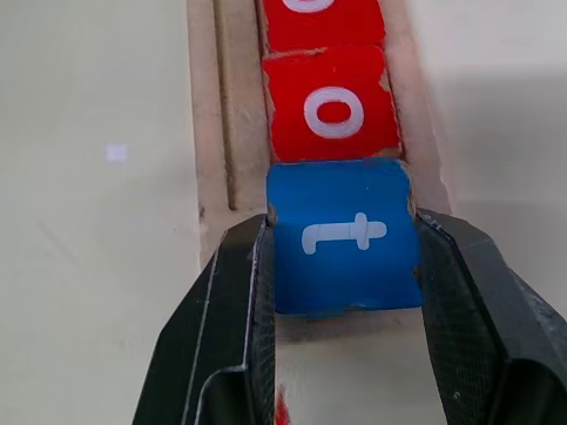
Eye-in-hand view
### How far into the scene is the point at [140, 182], counting from the camera?
Options: 3.5 cm | 6.4 cm | 1.9 cm | 11.8 cm
11.8 cm

### Distance of the point at [256, 189] from the lens?
Options: 6.8 cm | 11.2 cm
11.2 cm

### Give an estimate of the distance between the point at [310, 328] and the point at [155, 89].
Options: 7.4 cm | 13.8 cm
7.4 cm

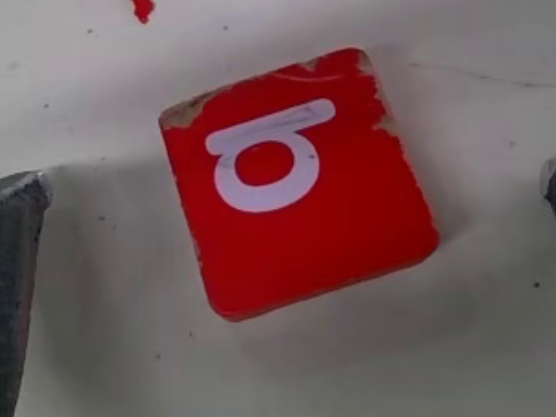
### How far into the scene is the point at [259, 48], counting from the camera?
Options: 5.8 cm | 11.0 cm | 39.3 cm | 20.8 cm
11.0 cm

### Distance of the point at [55, 148] from the lens?
Options: 17.5 cm | 10.7 cm
10.7 cm

### Give an estimate of the distance between the point at [6, 188] and the point at [259, 48].
Options: 2.3 cm | 4.5 cm
4.5 cm

